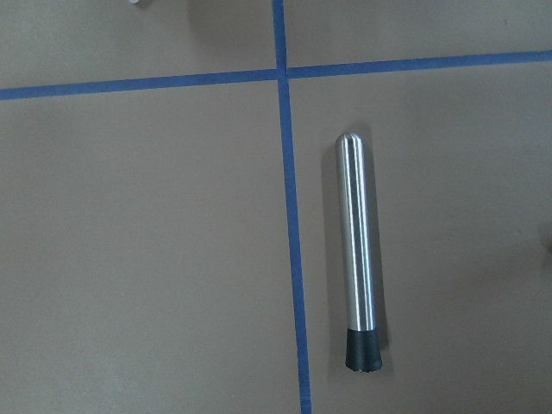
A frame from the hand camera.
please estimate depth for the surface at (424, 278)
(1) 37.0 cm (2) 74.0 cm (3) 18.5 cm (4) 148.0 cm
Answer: 1
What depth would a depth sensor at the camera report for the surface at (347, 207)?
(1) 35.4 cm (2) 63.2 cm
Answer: 1
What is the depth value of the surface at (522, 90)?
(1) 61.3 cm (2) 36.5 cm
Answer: 2
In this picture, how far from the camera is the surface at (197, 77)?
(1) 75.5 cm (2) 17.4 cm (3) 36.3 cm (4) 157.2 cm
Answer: 3
